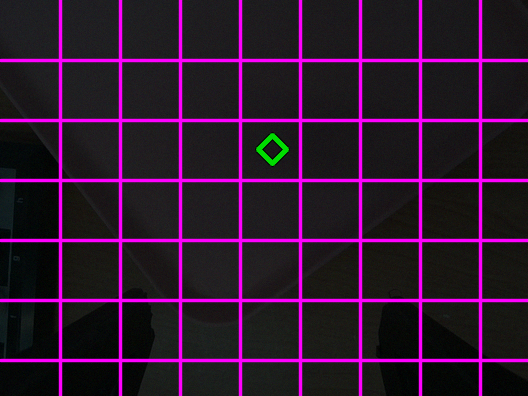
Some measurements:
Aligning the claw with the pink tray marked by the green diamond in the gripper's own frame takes 0.00 meters to the right and 0.02 meters up.
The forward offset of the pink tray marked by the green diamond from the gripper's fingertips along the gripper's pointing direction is 0.09 meters.
